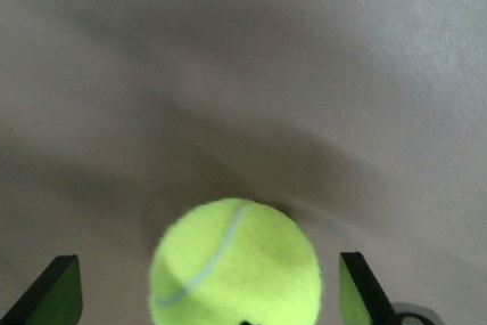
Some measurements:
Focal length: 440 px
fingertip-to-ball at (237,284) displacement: Right 1.0 cm / down 0.4 cm / back 0.9 cm
